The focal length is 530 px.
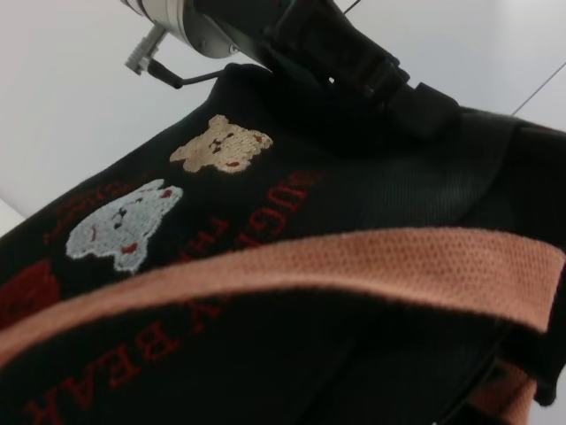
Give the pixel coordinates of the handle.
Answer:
[309, 270]

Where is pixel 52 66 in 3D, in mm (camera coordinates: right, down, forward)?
(-327, -203, 749)

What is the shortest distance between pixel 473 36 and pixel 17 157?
696mm

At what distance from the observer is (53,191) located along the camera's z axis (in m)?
0.84

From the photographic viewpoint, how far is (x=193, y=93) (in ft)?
2.86

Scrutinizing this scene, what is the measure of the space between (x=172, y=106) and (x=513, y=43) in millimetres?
523

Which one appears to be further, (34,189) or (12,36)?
(34,189)

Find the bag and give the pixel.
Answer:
[266,373]

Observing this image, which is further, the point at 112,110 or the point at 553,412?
the point at 112,110

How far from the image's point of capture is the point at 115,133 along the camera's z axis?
83.9 cm

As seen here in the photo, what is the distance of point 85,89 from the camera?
785 millimetres

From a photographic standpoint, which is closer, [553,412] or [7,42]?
[553,412]

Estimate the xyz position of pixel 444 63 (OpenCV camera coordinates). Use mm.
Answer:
(230, -223, 799)

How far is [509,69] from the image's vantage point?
75.4 centimetres

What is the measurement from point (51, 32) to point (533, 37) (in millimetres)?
670

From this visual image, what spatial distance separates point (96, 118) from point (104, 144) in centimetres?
4.5

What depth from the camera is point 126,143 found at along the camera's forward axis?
857 mm

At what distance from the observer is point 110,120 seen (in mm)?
826

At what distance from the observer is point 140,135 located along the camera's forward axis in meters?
0.86
